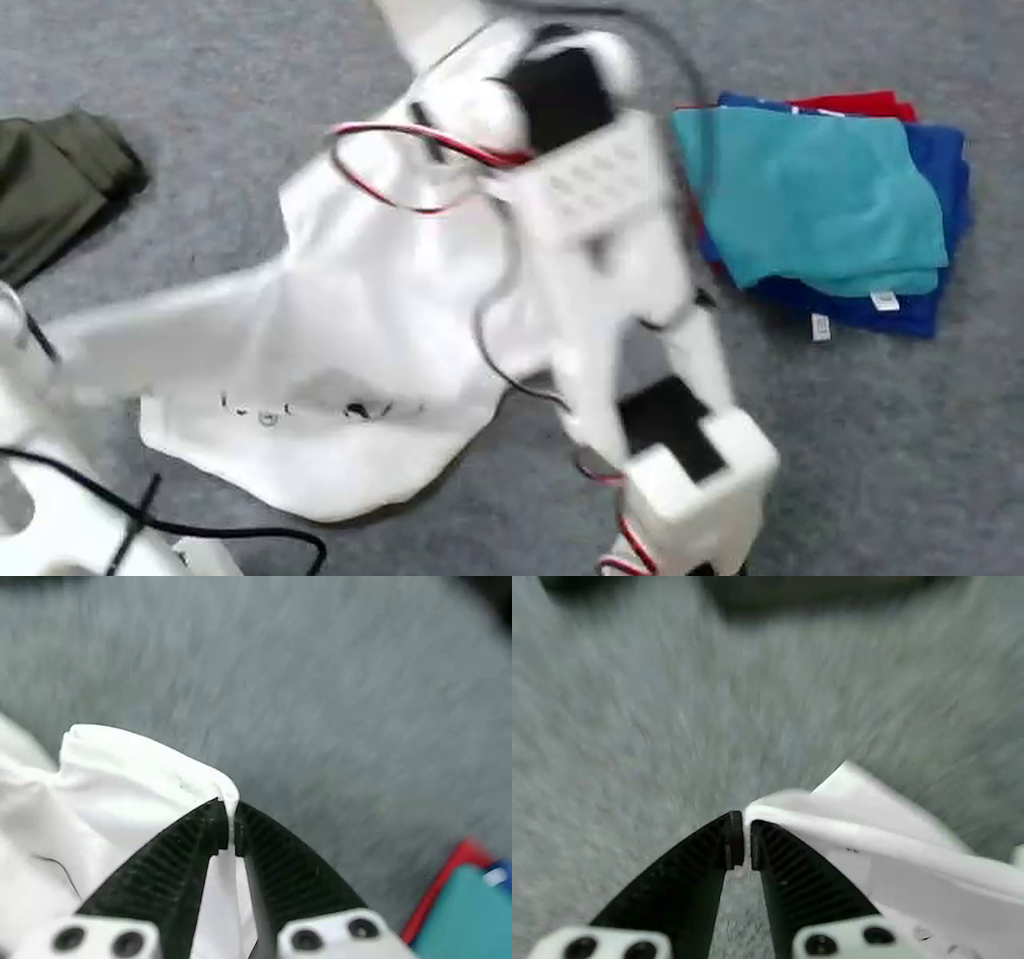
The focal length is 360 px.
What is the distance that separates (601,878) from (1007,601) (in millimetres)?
311

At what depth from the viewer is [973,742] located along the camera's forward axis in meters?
0.22

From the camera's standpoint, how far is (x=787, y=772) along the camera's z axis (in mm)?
233

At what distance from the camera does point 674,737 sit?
0.789ft

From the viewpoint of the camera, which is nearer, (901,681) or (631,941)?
(631,941)

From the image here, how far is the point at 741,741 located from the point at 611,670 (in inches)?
3.96

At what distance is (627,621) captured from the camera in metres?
0.24

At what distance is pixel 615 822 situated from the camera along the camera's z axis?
0.24 metres

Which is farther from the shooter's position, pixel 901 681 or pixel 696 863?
pixel 901 681

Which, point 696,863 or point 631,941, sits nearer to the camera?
point 631,941

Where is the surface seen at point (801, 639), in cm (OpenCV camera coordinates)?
(2.7, -7.9, 23.0)

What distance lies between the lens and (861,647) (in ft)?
0.74

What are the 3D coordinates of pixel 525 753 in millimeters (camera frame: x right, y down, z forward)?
(-160, -8, 252)

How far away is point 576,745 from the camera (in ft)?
0.81

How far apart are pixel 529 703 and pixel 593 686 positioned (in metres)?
0.05

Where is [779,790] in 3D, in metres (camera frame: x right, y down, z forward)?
(0.014, 0.017, 0.234)

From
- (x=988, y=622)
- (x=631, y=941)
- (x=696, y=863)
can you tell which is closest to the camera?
(x=631, y=941)

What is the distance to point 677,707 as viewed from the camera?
0.787ft

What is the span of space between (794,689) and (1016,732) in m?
0.14

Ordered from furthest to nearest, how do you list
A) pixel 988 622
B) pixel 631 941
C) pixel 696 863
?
1. pixel 988 622
2. pixel 696 863
3. pixel 631 941

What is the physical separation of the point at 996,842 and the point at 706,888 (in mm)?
201

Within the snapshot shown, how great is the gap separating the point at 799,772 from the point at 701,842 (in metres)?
0.13

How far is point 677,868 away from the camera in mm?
99
